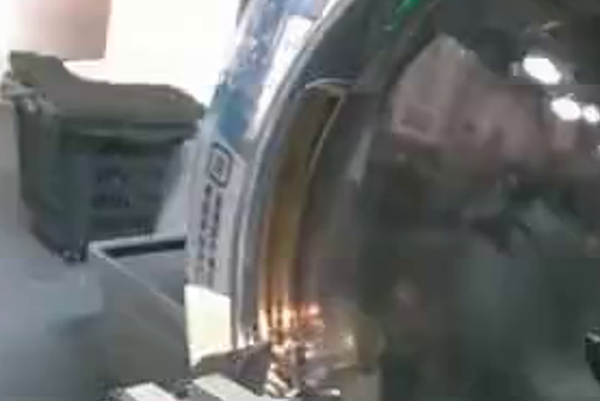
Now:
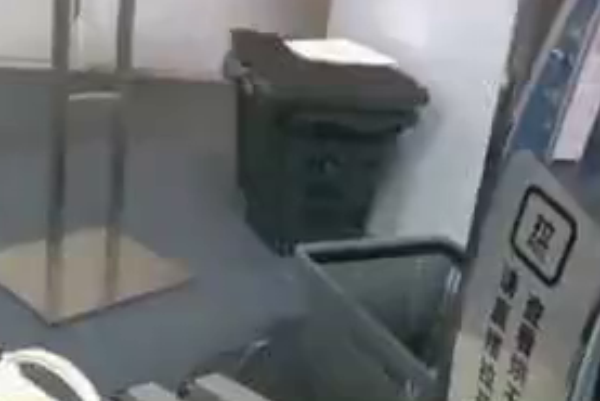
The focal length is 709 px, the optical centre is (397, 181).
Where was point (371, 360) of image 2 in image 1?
[161, 333]
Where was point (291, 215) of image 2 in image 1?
[79, 224]
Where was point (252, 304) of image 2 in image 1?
[46, 309]
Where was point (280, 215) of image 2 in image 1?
[68, 225]
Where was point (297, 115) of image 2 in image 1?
[83, 132]
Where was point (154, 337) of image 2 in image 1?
out of view
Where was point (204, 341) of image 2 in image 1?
out of view
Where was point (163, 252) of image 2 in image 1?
out of view
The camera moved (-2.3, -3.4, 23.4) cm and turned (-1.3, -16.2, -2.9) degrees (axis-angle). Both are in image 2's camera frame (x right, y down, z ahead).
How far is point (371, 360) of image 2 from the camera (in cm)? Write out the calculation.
Same point in image 1: (161, 333)
Lens distortion: small
Without the rotation = (161, 333) rotated by (1.3, 16.2, 2.9) degrees = (364, 302)
Disparity in y = 302 - 360 = -58 px
Pixels from centre = 302 - 181 = 121 px
Depth = (focal length * move down - pixels from centre * move ahead) / disparity = (709 * (-3.4) - 121 * 23.4) / (-58) = (-2410.6 - 2831.4) / (-58) = -5242 / (-58) = 90.4 cm
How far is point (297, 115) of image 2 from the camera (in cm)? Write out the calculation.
Same point in image 1: (83, 132)
Lens distortion: small
Without the rotation = (83, 132) rotated by (1.3, 16.2, 2.9) degrees = (304, 110)
Disparity in x = 304 - 297 = 7 px, too small to triangulate
Depth: about 152.5 cm
